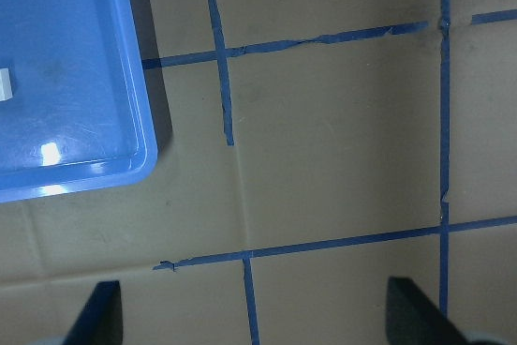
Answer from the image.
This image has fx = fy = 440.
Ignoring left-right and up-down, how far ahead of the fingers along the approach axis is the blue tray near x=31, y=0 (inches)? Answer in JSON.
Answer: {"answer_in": 12.0}
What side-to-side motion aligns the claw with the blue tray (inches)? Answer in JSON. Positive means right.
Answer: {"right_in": -8.1}
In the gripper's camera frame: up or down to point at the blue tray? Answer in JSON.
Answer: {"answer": "up"}
